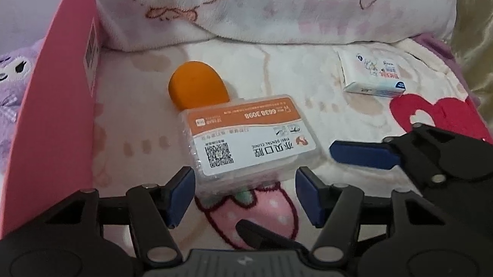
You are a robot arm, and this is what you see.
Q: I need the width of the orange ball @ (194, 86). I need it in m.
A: ~0.040 m
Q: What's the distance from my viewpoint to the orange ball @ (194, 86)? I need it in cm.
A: ~20.0 cm
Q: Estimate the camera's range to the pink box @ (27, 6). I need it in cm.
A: ~17.2 cm
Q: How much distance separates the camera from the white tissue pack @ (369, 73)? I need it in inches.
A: ~10.9 in
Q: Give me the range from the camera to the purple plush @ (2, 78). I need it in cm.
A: ~15.3 cm
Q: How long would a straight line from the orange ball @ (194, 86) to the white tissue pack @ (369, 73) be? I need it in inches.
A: ~7.3 in
